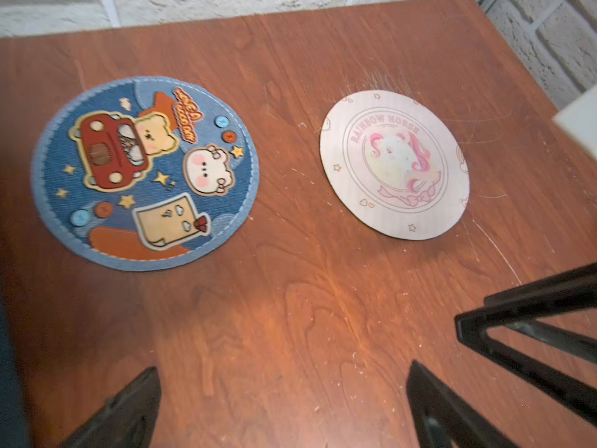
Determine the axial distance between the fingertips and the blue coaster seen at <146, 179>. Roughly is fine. 15 cm
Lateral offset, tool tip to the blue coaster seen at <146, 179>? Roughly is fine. 12 cm left
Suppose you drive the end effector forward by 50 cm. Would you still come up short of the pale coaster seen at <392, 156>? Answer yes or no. no
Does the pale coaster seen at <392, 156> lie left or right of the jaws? right
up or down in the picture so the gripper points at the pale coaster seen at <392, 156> up
